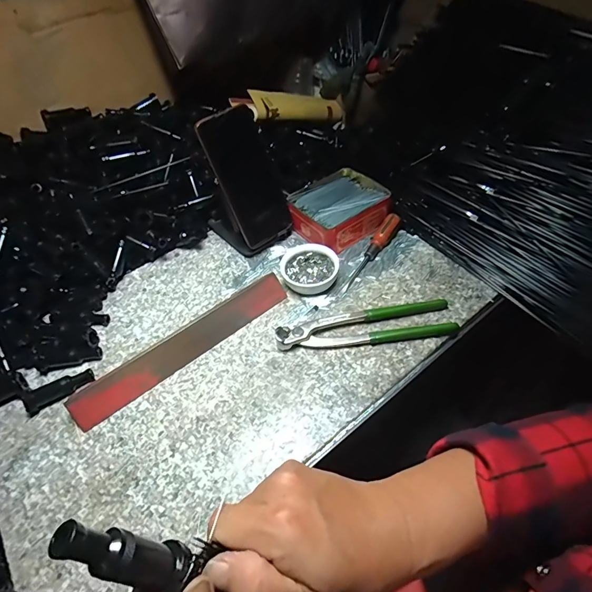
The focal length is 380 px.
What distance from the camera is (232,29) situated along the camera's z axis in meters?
0.57

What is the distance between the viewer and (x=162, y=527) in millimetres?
323

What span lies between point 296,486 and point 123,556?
8.9cm

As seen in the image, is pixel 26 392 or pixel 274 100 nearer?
pixel 26 392

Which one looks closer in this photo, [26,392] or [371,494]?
[371,494]

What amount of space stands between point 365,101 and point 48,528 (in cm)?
73.5

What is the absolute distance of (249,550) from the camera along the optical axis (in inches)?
7.65

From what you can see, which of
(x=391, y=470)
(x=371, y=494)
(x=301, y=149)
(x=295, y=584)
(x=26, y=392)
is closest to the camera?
(x=295, y=584)

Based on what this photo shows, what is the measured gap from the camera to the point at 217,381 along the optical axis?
0.41 metres

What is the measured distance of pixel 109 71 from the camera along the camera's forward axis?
603 millimetres

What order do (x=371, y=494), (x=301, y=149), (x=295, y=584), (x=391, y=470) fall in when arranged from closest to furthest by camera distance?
(x=295, y=584), (x=371, y=494), (x=391, y=470), (x=301, y=149)

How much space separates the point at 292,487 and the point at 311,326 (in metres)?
0.24

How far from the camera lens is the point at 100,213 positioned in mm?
529

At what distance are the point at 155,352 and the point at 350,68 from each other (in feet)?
2.08

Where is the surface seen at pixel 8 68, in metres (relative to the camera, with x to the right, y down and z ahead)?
(-0.396, -0.314, 0.531)

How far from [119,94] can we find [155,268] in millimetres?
315

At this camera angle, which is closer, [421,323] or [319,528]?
[319,528]

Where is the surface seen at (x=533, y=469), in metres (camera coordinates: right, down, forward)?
(0.156, 0.114, 0.253)

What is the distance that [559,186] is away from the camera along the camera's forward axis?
49.1 cm

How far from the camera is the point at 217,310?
1.472 ft

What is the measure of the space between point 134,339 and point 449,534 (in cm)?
37.7

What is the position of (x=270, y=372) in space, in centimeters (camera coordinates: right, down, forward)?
(-2.7, 8.2, 41.3)

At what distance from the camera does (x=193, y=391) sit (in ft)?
1.33
